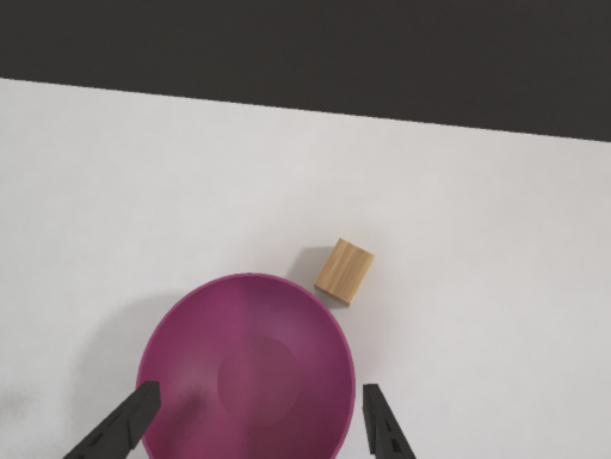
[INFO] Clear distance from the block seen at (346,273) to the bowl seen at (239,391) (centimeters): 1.3
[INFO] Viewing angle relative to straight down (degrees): 20
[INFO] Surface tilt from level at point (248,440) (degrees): 30
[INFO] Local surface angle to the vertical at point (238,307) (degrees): 46
